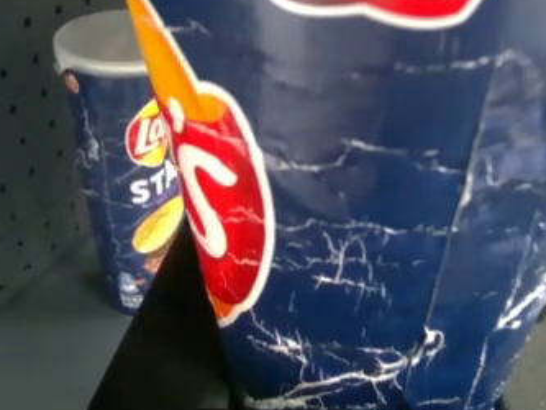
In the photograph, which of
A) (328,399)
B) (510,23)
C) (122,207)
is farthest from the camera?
(122,207)

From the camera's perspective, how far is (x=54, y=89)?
0.37m

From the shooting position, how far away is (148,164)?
31.2 cm

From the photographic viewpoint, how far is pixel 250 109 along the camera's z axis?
0.157 feet

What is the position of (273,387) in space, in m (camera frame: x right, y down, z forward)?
(0.000, 0.023, 0.070)

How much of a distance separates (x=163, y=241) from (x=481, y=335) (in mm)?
311

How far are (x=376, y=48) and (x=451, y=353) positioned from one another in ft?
0.12

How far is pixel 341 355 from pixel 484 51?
3.8 cm

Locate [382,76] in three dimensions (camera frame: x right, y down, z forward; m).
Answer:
(0.009, -0.010, 0.043)

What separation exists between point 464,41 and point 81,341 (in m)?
0.39

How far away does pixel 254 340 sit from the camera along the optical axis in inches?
2.62

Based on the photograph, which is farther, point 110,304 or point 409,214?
point 110,304

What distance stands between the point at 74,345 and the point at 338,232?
37.3 cm

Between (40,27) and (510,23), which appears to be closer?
(510,23)

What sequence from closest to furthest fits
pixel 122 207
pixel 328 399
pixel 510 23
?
1. pixel 510 23
2. pixel 328 399
3. pixel 122 207

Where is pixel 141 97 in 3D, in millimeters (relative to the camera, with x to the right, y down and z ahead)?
(-68, -56, 283)

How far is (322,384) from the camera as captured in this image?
2.65 inches

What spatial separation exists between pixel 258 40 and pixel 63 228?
1.369 ft

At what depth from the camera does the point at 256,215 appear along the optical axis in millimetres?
55

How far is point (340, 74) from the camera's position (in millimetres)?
43

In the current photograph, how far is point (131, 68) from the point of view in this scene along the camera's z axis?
0.892 feet

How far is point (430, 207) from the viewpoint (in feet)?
0.16

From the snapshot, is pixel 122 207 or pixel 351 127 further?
pixel 122 207
